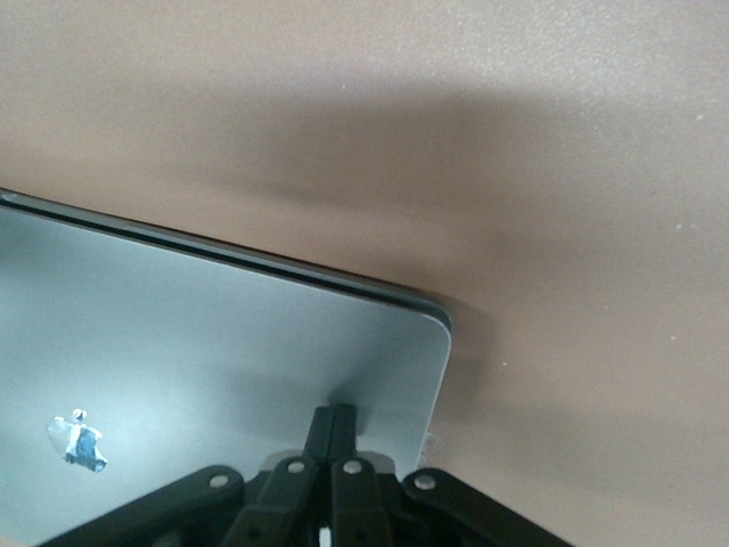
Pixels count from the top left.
Q1. How far apart, point to point, are point x=601, y=219 and point x=286, y=117? (Unit: cm)
A1. 10.5 centimetres

Q2. Where along the depth axis is point x=55, y=42, counting from the camera? (Unit: cm)
A2. 15.1 centimetres

Q3. what depth is point x=541, y=29 at
(Unit: cm)
A3. 12.1 centimetres

Q4. What's the camera's distance to point x=439, y=146? (Unit: cm)
A4. 13.7 centimetres

Q5. Work out how far point x=601, y=219 is from the camera's viewpoint. (Unit: cm)
A5. 13.5 centimetres

Q6. Quick one: depth of point x=211, y=261? (Unit: cm)
A6. 15.4 centimetres

Q7. Please tell me the depth of point x=286, y=117 as seen from the camera. (Unit: cm)
A7. 14.4 centimetres

Q8. Kindly provide the distance between point x=447, y=48 and point x=439, y=146. (Unit: cm)
A8. 2.8 centimetres

